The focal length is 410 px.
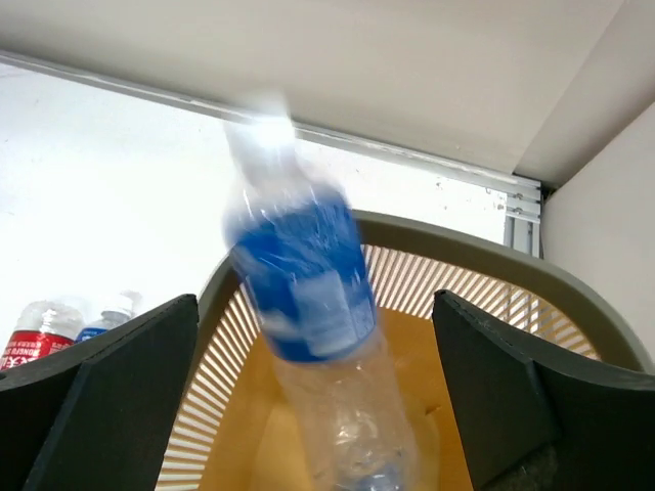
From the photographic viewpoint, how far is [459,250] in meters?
0.24

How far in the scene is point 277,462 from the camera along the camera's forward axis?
0.43 m

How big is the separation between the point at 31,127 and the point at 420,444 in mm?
751

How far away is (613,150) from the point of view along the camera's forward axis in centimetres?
55.5

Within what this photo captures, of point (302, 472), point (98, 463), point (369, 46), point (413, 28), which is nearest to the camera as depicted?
point (98, 463)

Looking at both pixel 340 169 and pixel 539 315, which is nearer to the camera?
pixel 539 315

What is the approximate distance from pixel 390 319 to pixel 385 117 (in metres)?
0.44

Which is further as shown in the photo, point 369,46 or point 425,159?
point 425,159

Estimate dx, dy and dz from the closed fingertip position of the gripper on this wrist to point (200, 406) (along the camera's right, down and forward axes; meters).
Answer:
(-0.066, 0.068, 0.071)

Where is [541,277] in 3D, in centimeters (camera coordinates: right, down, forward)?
(12.3, 1.7, 23.3)

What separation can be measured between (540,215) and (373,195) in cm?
28.3

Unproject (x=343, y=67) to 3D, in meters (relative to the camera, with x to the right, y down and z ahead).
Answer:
(0.021, -0.273, 0.606)

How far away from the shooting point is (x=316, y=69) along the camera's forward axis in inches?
24.49

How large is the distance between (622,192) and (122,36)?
2.601 feet

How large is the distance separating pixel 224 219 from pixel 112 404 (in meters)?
0.52

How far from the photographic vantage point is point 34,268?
1.746ft

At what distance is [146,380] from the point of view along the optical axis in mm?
107

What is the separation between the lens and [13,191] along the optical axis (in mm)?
590

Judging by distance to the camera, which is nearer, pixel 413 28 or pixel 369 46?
pixel 413 28

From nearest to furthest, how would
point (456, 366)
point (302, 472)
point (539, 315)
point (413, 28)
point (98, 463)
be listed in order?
1. point (98, 463)
2. point (456, 366)
3. point (539, 315)
4. point (302, 472)
5. point (413, 28)

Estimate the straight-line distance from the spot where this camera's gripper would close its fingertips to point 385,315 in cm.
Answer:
18.5

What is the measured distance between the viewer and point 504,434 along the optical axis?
89 millimetres

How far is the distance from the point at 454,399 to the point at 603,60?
55.9 cm

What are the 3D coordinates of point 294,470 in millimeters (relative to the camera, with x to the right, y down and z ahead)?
(-38, 237, 430)

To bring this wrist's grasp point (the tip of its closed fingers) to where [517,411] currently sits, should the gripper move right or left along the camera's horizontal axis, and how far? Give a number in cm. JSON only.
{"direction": "right", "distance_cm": 4.4}

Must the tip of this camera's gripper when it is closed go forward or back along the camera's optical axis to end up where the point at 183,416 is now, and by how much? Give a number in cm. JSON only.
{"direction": "forward", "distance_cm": 5.3}

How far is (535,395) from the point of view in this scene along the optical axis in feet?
0.24
